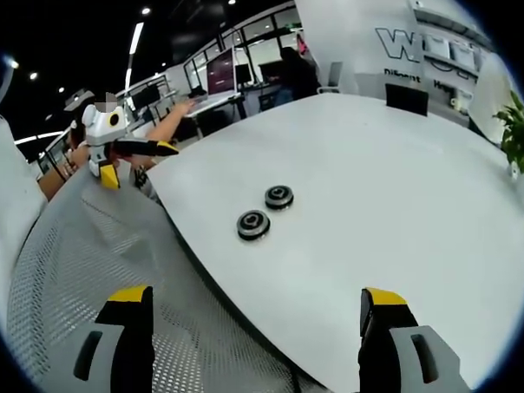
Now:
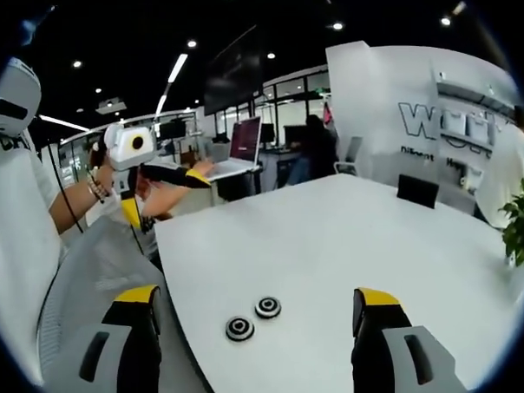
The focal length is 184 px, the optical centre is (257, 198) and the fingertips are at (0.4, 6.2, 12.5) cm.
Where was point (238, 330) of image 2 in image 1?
[251, 224]
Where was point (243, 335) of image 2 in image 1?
[257, 229]
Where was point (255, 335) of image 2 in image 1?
[271, 228]
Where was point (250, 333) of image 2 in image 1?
[265, 225]
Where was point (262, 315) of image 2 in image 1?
[274, 205]
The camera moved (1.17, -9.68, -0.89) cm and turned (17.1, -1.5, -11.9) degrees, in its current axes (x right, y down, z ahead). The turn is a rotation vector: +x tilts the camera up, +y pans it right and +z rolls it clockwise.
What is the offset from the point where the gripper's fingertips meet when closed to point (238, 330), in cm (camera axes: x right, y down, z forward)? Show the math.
Match in image 1: (251, 224)
Lens distortion: too large to triangulate
Depth: about 22.0 cm
Right of the camera: about -2.9 cm
Down from the camera: about 19.4 cm
Offset = (right, down, depth) - fingertips = (-2.9, 19.4, 22.0) - (0.4, 6.2, 12.5) = (-3.3, 13.2, 9.5) cm
Is that point where the fingertips would close? no
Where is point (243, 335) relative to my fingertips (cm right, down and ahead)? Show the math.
Match in image 1: (257, 229)
Lens distortion: too large to triangulate
Depth: about 21.3 cm
Right of the camera: about -2.1 cm
Down from the camera: about 19.9 cm
Offset = (right, down, depth) - fingertips = (-2.1, 19.9, 21.3) - (0.4, 6.2, 12.5) = (-2.5, 13.7, 8.8) cm
Is that point where the fingertips would close? no
